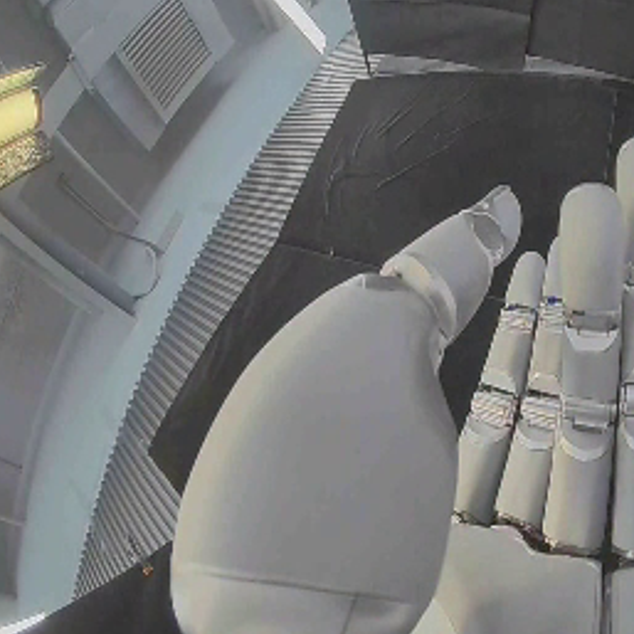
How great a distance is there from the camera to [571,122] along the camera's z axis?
0.769 meters

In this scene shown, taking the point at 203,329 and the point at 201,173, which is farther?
the point at 201,173

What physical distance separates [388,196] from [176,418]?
0.997 metres

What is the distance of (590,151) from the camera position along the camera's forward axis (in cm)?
70.7

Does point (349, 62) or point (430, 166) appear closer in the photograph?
point (430, 166)

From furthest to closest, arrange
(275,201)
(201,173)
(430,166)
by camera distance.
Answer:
(201,173)
(275,201)
(430,166)

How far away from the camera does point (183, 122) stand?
2.491 m

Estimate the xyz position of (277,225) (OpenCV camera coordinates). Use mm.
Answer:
(-176, -310, 1468)

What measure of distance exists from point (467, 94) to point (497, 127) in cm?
19.4

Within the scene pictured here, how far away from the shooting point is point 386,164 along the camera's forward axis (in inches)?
45.40

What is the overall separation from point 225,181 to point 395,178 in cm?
115.9

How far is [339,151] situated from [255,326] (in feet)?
2.102

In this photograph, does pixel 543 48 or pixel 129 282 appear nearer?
pixel 543 48

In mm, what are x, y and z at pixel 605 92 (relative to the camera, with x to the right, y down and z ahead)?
(868, -610, 718)

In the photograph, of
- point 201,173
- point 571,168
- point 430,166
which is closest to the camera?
point 571,168

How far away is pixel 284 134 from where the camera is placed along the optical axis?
169.8 centimetres

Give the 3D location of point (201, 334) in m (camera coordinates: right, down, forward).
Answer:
(-0.539, 0.060, 1.567)

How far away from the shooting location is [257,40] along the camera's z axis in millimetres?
2372

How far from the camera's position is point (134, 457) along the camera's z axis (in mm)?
1493

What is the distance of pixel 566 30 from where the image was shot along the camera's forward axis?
28.42 inches

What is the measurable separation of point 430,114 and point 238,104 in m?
1.511

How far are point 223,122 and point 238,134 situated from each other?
272 millimetres

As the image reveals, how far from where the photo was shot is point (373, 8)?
3.795ft
